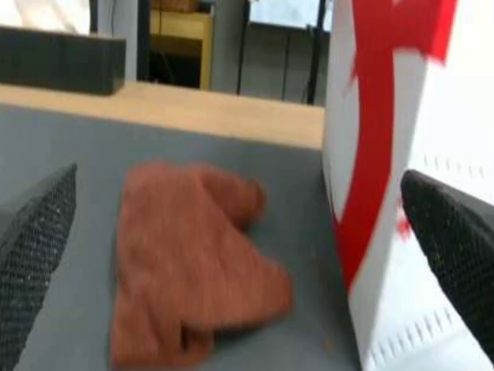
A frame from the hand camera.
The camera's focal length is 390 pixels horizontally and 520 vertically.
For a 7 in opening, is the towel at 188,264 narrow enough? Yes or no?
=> yes
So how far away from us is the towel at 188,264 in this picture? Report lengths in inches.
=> 8.5 in
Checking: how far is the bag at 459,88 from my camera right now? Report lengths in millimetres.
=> 175 mm
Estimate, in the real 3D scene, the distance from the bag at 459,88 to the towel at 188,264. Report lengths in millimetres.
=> 147 mm
